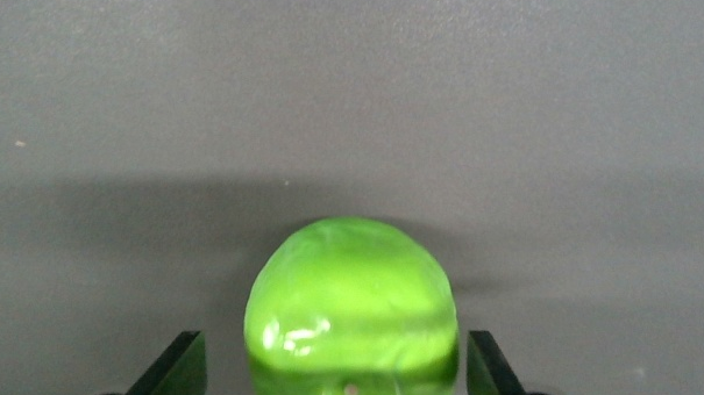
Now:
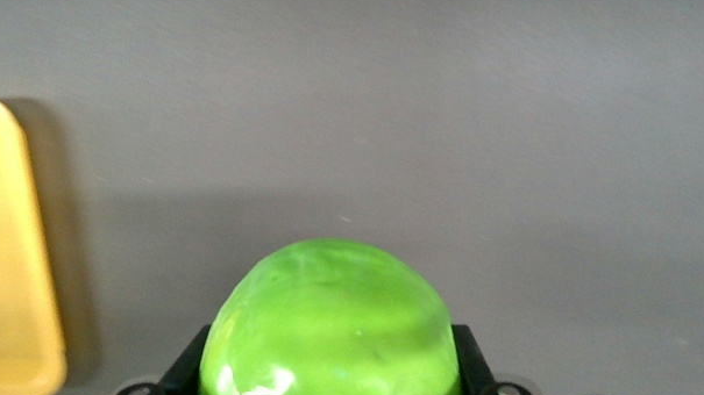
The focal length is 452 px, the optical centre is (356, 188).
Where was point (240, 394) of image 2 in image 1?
moved
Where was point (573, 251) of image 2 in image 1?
[462, 214]
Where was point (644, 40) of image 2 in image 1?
out of view
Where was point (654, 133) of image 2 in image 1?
out of view
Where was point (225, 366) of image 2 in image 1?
moved
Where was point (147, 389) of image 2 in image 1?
on the gripper
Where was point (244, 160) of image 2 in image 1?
out of view
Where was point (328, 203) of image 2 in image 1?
out of view
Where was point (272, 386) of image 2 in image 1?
moved
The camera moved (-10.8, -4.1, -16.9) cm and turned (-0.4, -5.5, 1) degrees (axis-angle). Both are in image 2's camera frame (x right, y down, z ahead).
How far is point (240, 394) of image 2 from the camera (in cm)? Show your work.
Match in image 1: it moved, so can't triangulate
Estimated depth ≈ 11.8 cm
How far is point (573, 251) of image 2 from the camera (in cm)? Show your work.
Match in image 1: (462, 214)
Lens distortion: small
Corrected for the turn = (462, 214) rotated by (0.4, 5.5, -1) degrees = (509, 209)
Shift in x = 509 − 573 = -64 px
Pixels from centre = 509 − 356 = 153 px
Depth = (focal length × move right − pixels from centre × move ahead) ÷ shift = (452 × (-10.8) − 153 × (-16.9)) ÷ (-64) = (-4881.6 − (-2585.7)) ÷ (-64) = -2295.9 ÷ (-64) = 35.9 cm
